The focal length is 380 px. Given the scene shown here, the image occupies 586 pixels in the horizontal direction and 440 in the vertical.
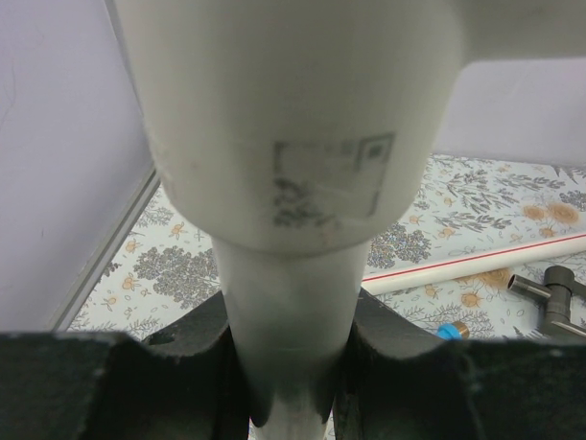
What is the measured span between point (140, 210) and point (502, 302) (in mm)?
494

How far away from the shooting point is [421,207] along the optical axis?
53.7cm

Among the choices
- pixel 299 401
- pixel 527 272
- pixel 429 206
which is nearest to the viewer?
pixel 299 401

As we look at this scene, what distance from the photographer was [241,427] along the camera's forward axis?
89mm

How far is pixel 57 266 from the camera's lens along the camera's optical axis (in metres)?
0.476

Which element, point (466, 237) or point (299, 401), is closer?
point (299, 401)

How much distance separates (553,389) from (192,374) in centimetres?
3.8

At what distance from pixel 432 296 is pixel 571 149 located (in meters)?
0.373

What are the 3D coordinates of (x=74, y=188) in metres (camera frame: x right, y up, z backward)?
(-0.285, 0.041, -0.491)

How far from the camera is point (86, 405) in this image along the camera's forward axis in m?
0.031

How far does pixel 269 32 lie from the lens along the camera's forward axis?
38mm

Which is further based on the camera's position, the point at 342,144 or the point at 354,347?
the point at 354,347

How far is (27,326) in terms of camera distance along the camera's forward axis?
43.9cm

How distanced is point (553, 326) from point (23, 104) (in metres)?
0.609

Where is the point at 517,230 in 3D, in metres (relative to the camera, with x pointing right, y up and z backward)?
(0.307, -0.014, -0.504)

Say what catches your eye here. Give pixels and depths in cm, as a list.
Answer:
- dark grey lever faucet [557,290]: 41.0 cm

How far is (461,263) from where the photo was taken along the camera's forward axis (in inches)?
17.84

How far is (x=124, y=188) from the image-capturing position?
60.3cm
